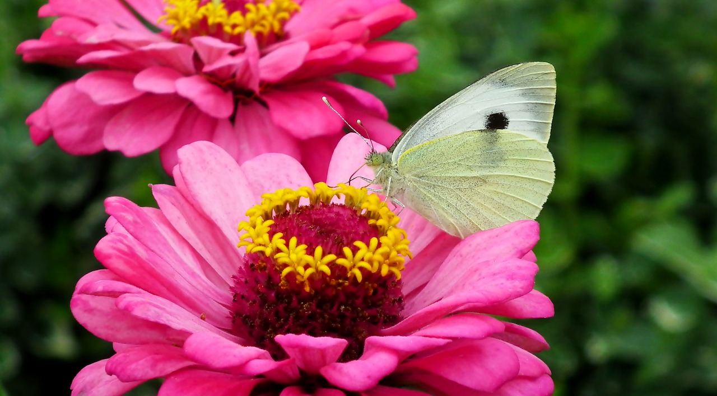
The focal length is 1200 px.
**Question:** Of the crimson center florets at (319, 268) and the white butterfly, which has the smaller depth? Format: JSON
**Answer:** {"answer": "crimson center florets"}

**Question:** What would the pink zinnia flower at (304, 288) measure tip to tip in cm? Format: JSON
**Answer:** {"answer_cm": 6.6}

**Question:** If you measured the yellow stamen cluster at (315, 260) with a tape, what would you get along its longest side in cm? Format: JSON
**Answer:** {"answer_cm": 2.5}

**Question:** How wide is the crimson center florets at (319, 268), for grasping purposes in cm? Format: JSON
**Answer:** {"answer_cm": 2.6}

